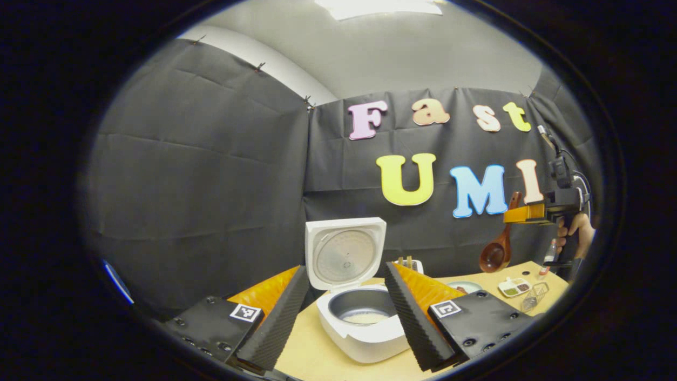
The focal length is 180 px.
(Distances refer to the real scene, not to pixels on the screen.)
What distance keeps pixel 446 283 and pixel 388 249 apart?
408mm

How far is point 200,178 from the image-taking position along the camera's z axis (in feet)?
1.837

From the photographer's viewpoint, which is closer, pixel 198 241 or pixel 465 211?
pixel 198 241

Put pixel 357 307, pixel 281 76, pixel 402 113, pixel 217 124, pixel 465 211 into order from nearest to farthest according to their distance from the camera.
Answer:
pixel 357 307, pixel 217 124, pixel 465 211, pixel 402 113, pixel 281 76

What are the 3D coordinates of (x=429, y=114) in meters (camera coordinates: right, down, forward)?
(0.595, -0.570, 0.916)

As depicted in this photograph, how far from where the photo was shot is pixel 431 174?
849mm

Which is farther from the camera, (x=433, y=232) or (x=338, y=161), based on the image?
(x=338, y=161)

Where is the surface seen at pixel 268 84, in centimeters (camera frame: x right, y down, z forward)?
(-49.6, -84.6, 91.5)

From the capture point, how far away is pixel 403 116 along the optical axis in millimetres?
1002

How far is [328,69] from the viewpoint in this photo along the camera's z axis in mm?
2158

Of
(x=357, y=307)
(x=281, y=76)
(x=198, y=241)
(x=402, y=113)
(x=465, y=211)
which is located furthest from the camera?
(x=281, y=76)

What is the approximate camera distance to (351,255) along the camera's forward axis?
1.623 ft

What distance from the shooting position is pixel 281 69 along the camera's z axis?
5.731 feet

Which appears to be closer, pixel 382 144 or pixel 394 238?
pixel 394 238

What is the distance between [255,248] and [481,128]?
1.550 m

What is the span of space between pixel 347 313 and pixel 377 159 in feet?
3.014

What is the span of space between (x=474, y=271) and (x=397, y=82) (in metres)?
3.016

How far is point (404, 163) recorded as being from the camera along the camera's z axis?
93.4cm

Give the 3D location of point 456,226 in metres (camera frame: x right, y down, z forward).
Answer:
(0.633, 0.220, 0.750)

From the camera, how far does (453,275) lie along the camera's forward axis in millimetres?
697

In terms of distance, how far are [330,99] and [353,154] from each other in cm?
240.7

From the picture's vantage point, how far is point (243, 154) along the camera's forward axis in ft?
2.556

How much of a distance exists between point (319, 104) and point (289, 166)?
0.821 meters
